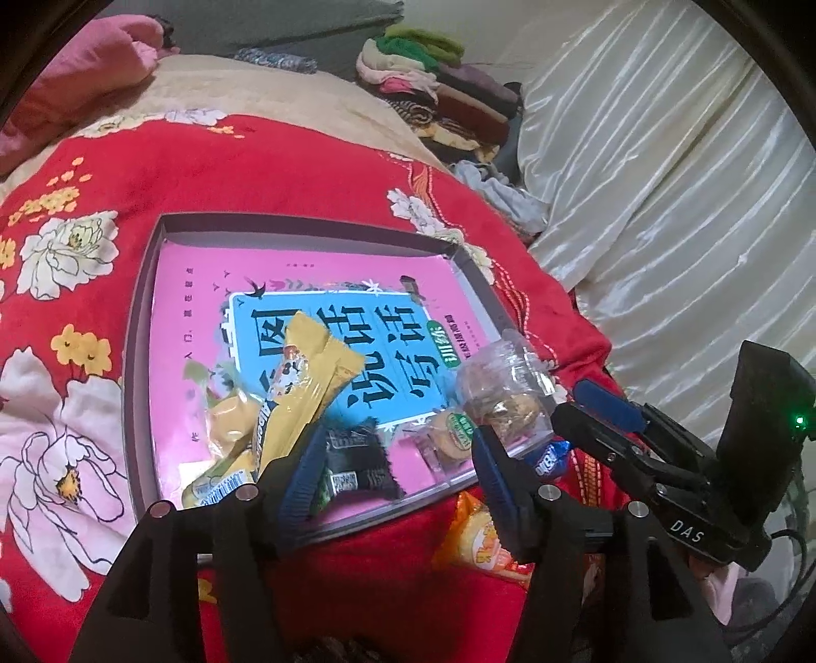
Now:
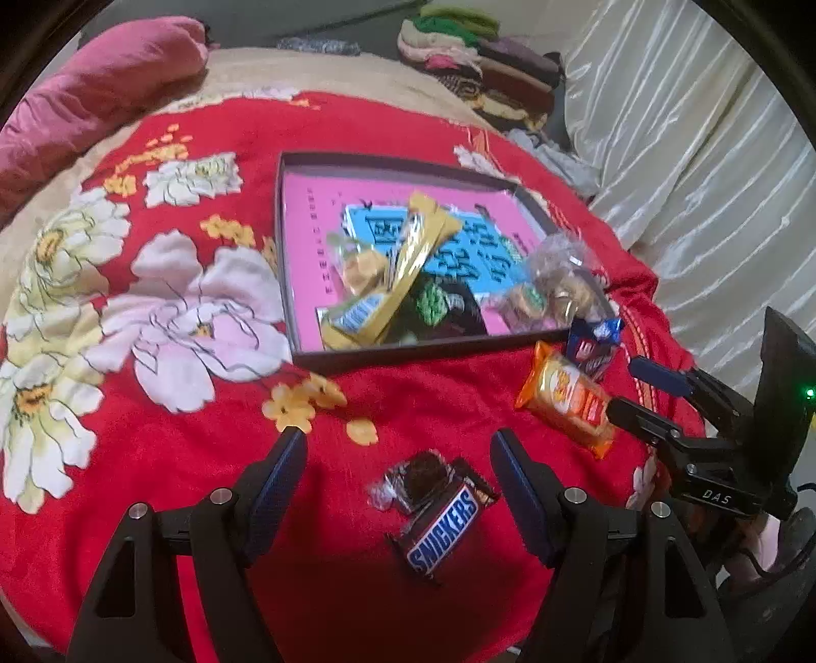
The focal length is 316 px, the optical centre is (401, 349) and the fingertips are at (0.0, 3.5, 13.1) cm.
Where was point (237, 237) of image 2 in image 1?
[90, 361]
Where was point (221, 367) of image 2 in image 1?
[86, 558]
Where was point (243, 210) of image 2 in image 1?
[103, 311]
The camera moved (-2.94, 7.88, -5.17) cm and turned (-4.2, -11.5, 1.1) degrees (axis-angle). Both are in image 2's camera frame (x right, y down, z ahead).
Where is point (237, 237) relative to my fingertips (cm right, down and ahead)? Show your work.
In image 1: (90, 361)
Lens distortion: too large to triangulate
Depth ~ 18.9 cm
Right of the camera ~ -11.5 cm
Down from the camera ~ -7.8 cm
Offset = (right, down, depth) - fingertips = (-11.5, -7.8, 18.9) - (0.0, 3.5, 13.1) = (-11.5, -11.3, 5.8) cm
Between the fingers? no
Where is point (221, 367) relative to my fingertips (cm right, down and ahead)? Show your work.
In image 1: (86, 558)
Lens distortion: too large to triangulate
Depth ~ 14.2 cm
Right of the camera ~ -9.2 cm
Down from the camera ~ 0.9 cm
Offset = (right, down, depth) - fingertips = (-9.2, 0.9, 14.2) - (0.0, 3.5, 13.1) = (-9.2, -2.6, 1.1) cm
Between the fingers? no
